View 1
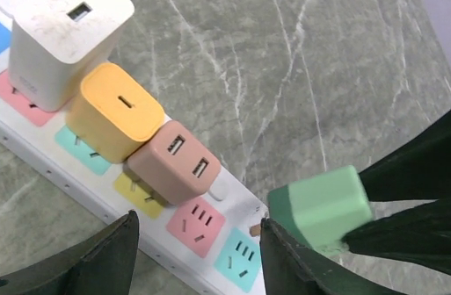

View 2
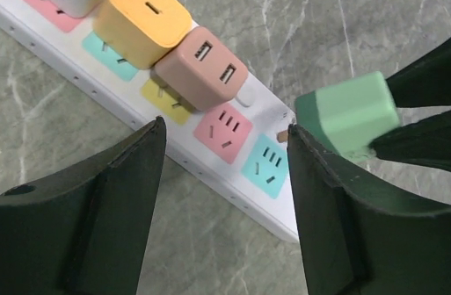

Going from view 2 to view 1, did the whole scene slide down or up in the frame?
down
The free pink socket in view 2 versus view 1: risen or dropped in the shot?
risen
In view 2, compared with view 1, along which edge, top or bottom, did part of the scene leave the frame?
top
